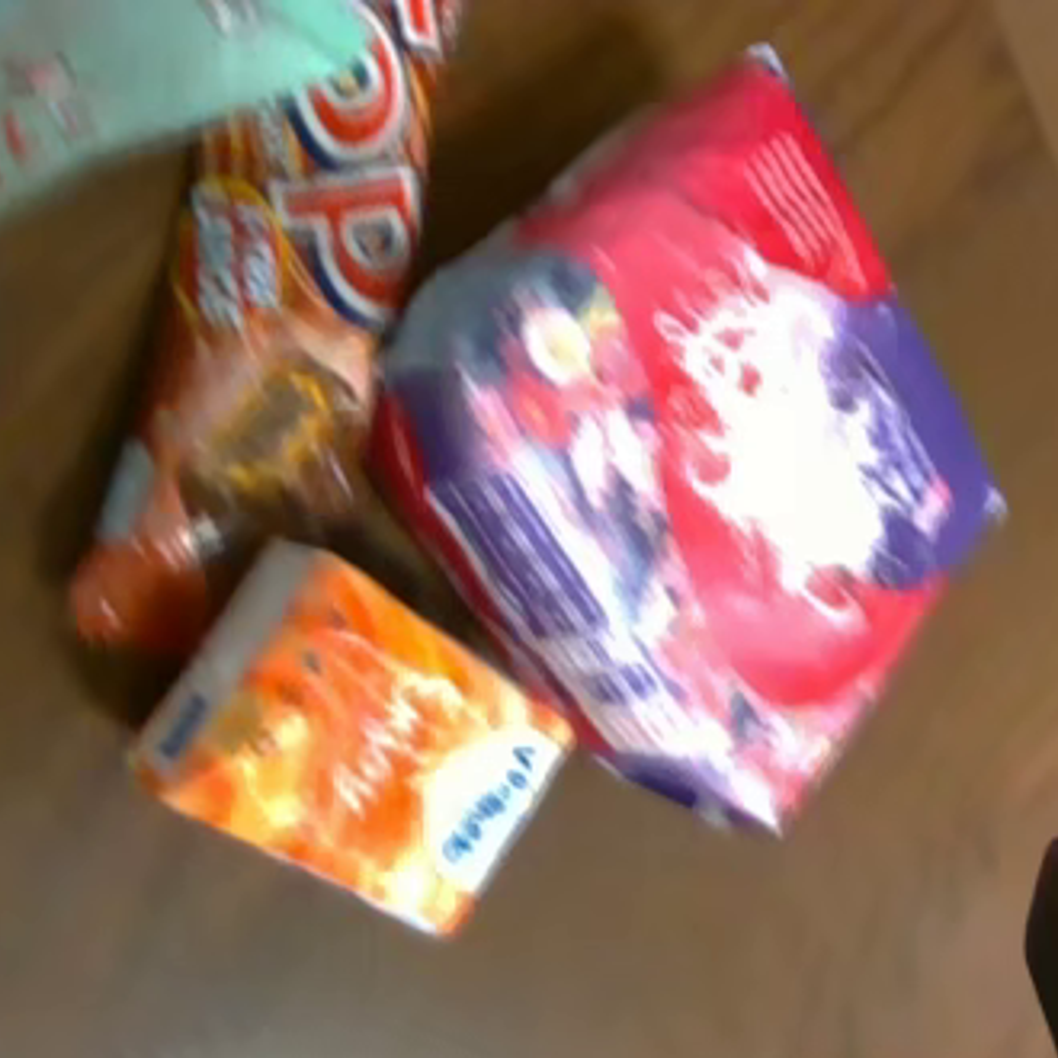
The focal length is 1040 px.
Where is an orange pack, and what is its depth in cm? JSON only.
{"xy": [341, 738], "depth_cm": 19.8}
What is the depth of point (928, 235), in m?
0.35
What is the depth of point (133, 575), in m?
0.20
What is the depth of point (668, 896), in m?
0.28
